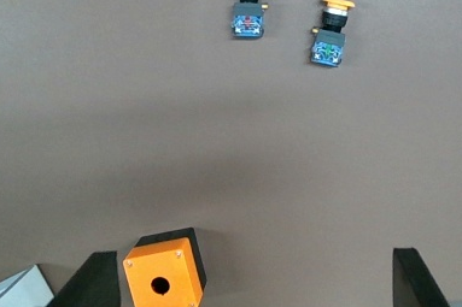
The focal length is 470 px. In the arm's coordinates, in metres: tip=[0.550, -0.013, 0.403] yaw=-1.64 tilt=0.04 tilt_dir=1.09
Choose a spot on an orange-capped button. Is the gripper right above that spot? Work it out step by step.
Orange-capped button: pixel (332, 29)
Going straight down, the gripper lands at: (288, 104)
Error right in the image ~ 0.053 m
Error up in the image ~ 0.089 m
Image right, in the arm's axes = (cos(yaw), sin(yaw)) = (cos(-1.64), sin(-1.64)) = (-0.069, -0.998)
Image up, in the arm's axes = (-sin(yaw), cos(yaw)) = (0.998, -0.069)
Move = error right * image right + error up * image up = 0.053 * (-0.069, -0.998) + 0.089 * (0.998, -0.069) = (0.085, -0.059) m
Target = tip + move = (0.550, -0.013) + (0.085, -0.059) = (0.635, -0.072) m
Length of the move = sqrt(0.085**2 + (-0.059)**2) = 0.103 m
Lined up (within 0.02 m)? 0.103 >= 0.02, so no
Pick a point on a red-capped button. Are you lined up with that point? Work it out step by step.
Red-capped button: pixel (249, 3)
Going straight down, the gripper lands at: (288, 104)
Error right in the image ~ -0.042 m
Error up in the image ~ 0.121 m
Image right, in the arm's axes = (cos(yaw), sin(yaw)) = (cos(-1.64), sin(-1.64)) = (-0.069, -0.998)
Image up, in the arm's axes = (-sin(yaw), cos(yaw)) = (0.998, -0.069)
Move = error right * image right + error up * image up = -0.042 * (-0.069, -0.998) + 0.121 * (0.998, -0.069) = (0.124, 0.034) m
Target = tip + move = (0.550, -0.013) + (0.124, 0.034) = (0.674, 0.021) m
Length of the move = sqrt(0.124**2 + 0.034**2) = 0.129 m
Lined up (within 0.02 m)? 0.129 >= 0.02, so no
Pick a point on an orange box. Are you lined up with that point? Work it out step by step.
Orange box: pixel (164, 277)
Going straight down, the gripper lands at: (288, 104)
Error right in the image ~ -0.143 m
Error up in the image ~ -0.191 m
Image right, in the arm's axes = (cos(yaw), sin(yaw)) = (cos(-1.64), sin(-1.64)) = (-0.069, -0.998)
Image up, in the arm's axes = (-sin(yaw), cos(yaw)) = (0.998, -0.069)
Move = error right * image right + error up * image up = -0.143 * (-0.069, -0.998) + (-0.191) * (0.998, -0.069) = (-0.181, 0.156) m
Target = tip + move = (0.550, -0.013) + (-0.181, 0.156) = (0.369, 0.143) m
Length of the move = sqrt((-0.181)**2 + 0.156**2) = 0.239 m
Lined up (within 0.02 m)? 0.239 >= 0.02, so no
